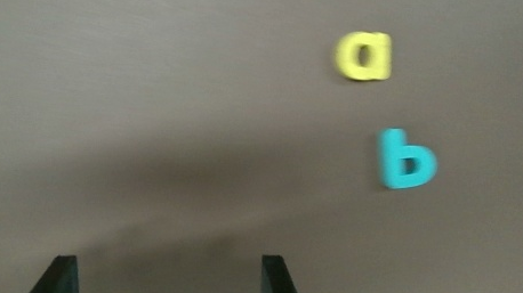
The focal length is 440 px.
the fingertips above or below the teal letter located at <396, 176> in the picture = below
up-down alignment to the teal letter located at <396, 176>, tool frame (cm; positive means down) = -2
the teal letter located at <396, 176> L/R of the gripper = right
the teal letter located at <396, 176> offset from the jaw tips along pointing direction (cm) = 7
